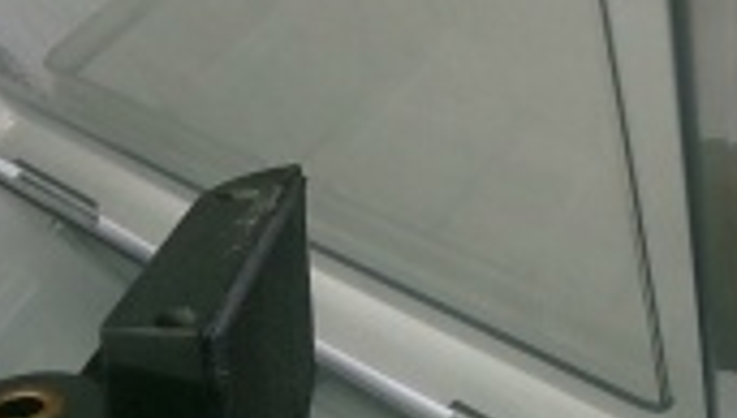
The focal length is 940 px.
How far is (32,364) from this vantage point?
0.685 feet

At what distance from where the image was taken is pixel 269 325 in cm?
8.4

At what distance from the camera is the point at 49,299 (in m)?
0.209

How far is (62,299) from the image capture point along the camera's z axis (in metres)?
0.211
